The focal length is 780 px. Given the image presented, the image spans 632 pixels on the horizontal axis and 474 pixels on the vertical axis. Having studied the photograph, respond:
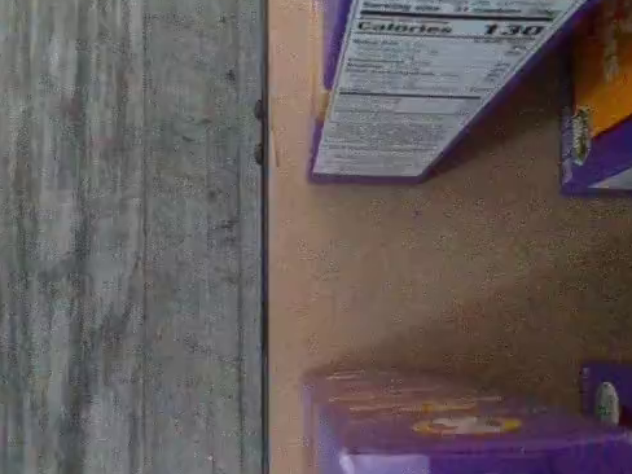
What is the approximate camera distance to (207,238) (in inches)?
15.31

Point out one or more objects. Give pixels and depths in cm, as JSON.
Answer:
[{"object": "wooden board", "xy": [428, 266], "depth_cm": 32.2}]

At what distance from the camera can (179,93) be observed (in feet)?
1.300

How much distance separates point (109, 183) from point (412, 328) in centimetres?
17.1

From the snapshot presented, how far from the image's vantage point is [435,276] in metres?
0.322

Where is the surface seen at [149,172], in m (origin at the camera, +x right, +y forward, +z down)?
(-0.083, 0.391, -0.032)

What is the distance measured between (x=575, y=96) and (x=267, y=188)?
128 millimetres

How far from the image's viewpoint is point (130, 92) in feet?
1.295

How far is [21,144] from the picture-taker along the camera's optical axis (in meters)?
0.389

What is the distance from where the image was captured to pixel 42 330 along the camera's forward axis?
0.379 m

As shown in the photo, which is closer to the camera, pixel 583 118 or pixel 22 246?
pixel 583 118

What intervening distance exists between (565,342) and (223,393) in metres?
0.163

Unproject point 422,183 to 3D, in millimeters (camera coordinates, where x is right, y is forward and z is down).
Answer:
(44, 325, -22)

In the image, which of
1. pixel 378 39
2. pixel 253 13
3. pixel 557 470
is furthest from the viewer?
pixel 253 13

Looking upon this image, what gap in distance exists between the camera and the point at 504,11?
0.477 ft

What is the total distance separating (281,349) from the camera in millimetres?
318

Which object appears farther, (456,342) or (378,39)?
(456,342)

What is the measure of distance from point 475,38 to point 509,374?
0.633ft
